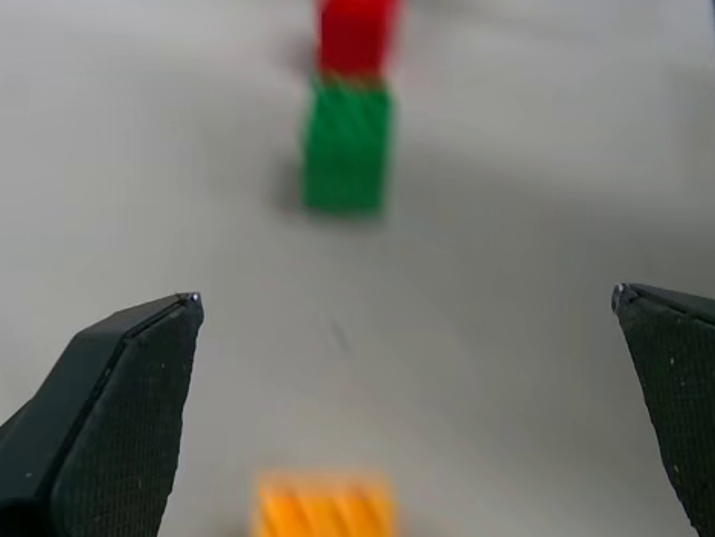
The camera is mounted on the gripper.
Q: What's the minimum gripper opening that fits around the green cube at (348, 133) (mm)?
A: 27
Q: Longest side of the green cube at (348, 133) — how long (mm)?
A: 45
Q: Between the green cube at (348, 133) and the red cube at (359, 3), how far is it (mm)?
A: 65
